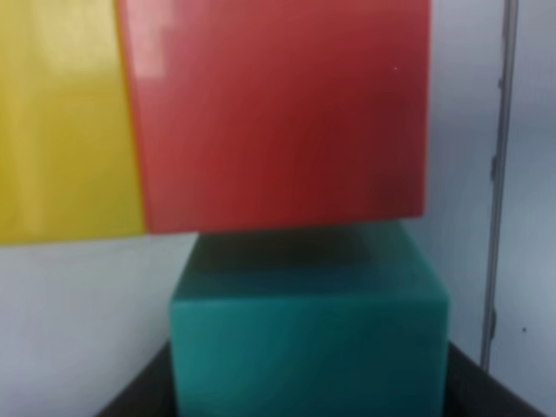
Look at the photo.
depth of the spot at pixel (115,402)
10.0 cm
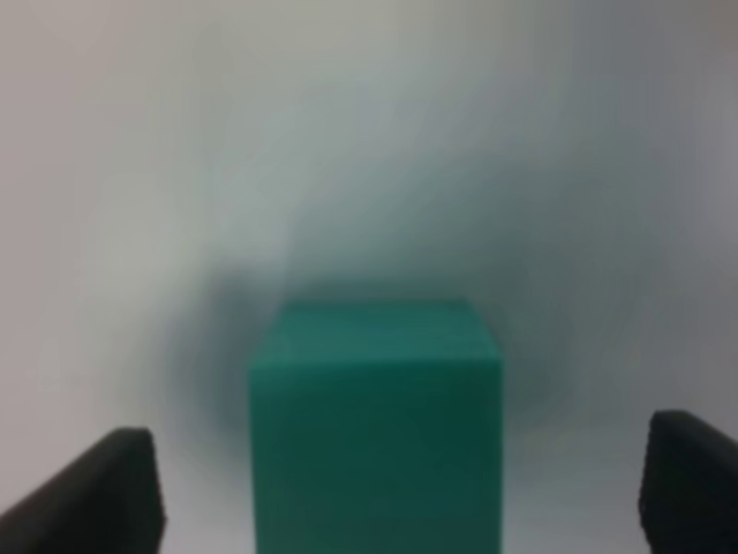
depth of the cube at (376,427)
10.9 cm
